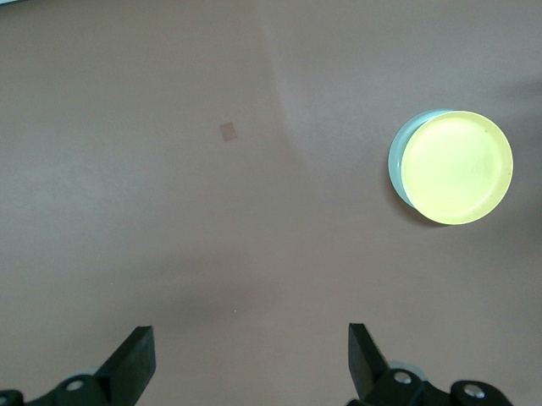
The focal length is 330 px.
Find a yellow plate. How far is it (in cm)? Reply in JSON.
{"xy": [456, 167], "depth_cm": 54.4}
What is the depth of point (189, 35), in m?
0.550
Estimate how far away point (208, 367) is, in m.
0.599
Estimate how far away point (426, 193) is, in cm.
54.7
